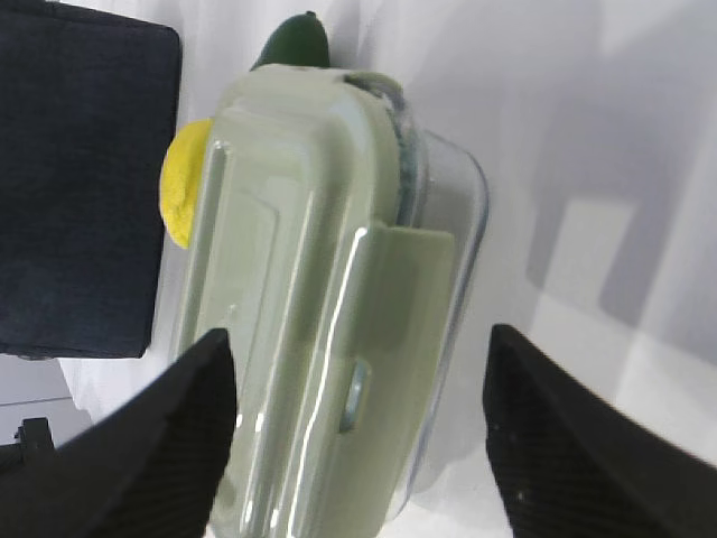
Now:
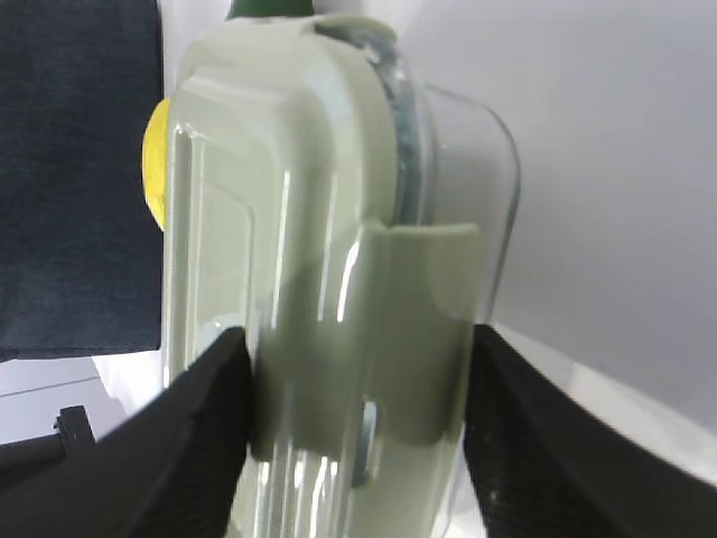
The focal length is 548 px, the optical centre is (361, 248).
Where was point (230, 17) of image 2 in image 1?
[262, 61]
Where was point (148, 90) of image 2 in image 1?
[163, 115]
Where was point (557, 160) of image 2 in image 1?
[517, 197]
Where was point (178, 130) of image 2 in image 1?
[217, 146]
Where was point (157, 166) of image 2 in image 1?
[176, 180]
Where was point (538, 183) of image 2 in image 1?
[502, 214]
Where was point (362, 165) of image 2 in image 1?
[373, 180]
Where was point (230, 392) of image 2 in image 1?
on the gripper
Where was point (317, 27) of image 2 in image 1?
[346, 78]
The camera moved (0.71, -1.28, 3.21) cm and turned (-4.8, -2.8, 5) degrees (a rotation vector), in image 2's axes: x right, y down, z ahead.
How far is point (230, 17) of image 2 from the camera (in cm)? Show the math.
Same point in image 1: (262, 61)
Lens distortion: small
With the camera's turn undone = (262, 61) rotated by (4.8, 2.8, -5) degrees = (268, 19)
Disparity in x = 268 − 230 = 38 px
Pixels from centre = 268 − 361 = -93 px
Depth = (focal length × move right − pixels from centre × move ahead) ÷ disparity = (548 × 0.71 − (-93) × 3.21) ÷ 38 = (389.08 − (-298.53)) ÷ 38 = 687.61 ÷ 38 = 18.1 cm
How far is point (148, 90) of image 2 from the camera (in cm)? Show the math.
Same point in image 1: (163, 115)
Lens distortion: small
With the camera's turn undone = (163, 115) rotated by (4.8, 2.8, -5) degrees = (176, 85)
Disparity in x = 176 − 148 = 28 px
Pixels from centre = 176 − 361 = -185 px
Depth = (focal length × move right − pixels from centre × move ahead) ÷ disparity = (548 × 0.71 − (-185) × 3.21) ÷ 28 = (389.08 − (-593.85)) ÷ 28 = 982.93 ÷ 28 = 35.1 cm
